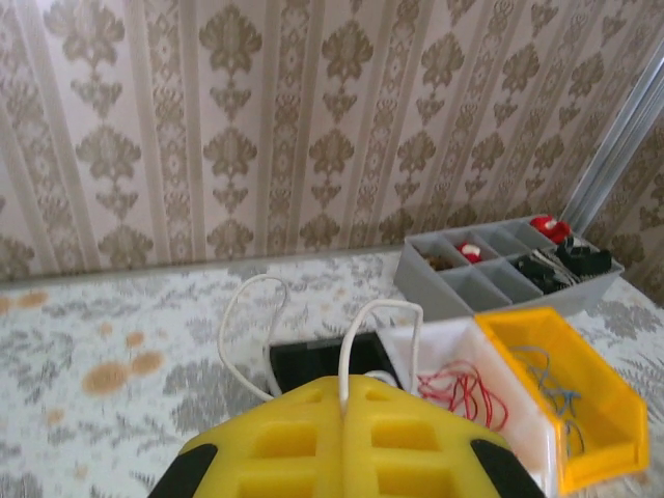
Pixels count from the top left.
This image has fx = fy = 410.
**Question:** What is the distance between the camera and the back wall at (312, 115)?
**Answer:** 533 mm

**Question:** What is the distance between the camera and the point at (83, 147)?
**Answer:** 460 mm

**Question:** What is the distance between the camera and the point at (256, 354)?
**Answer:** 473 mm

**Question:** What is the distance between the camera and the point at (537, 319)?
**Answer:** 489 mm

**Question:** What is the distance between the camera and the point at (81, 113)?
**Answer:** 439 mm

